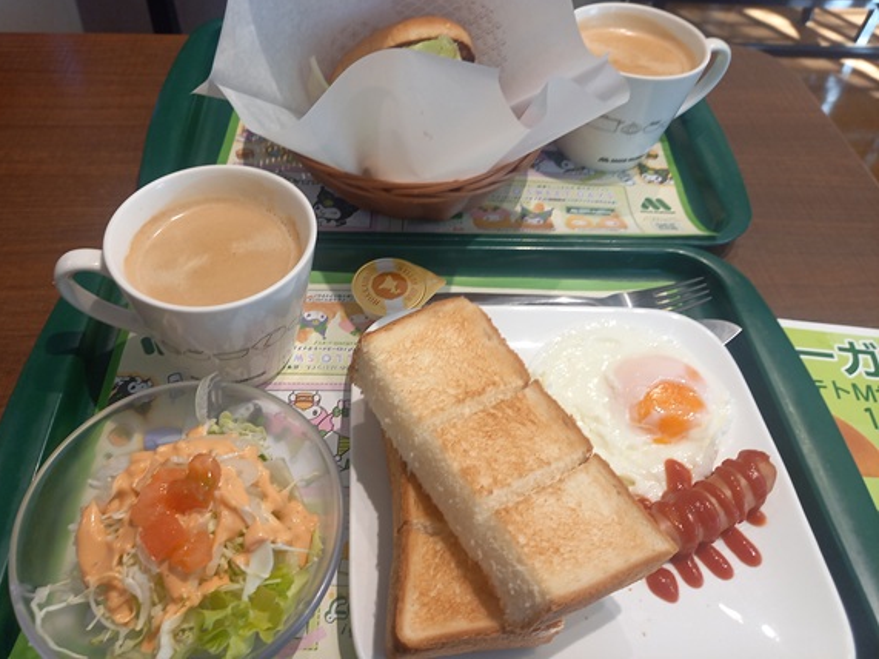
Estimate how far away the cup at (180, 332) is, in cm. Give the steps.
Edge pixels: (54, 274), (310, 274)
Physical span ≈ 12.4 cm
Span in the image = 310 - 54 = 256 px
Focal length ≈ 710 px
Depth = focal length × physical span / span in the image = 710 × 12.4 / 256 = 34.4 cm
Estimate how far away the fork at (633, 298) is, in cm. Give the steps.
Edge pixels: (434, 299), (708, 281)
Physical span ≈ 15.0 cm
Span in the image = √((708 - 434)² + (299 - 281)²) = 275 px
Depth = focal length × physical span / span in the image = 710 × 15.0 / 275 = 38.7 cm
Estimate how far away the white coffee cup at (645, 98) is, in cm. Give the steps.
Edge pixels: (557, 143), (730, 48)
Physical span ≈ 13.4 cm
Span in the image = √((730 - 557)² + (143 - 48)²) = 197 px
Depth = focal length × physical span / span in the image = 710 × 13.4 / 197 = 48.3 cm
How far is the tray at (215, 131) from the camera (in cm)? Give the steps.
Edge pixels: (155, 108), (751, 206)
Physical span ≈ 41.8 cm
Span in the image = √((751 - 155)² + (206 - 108)²) = 604 px
Depth = focal length × physical span / span in the image = 710 × 41.8 / 604 = 49.1 cm
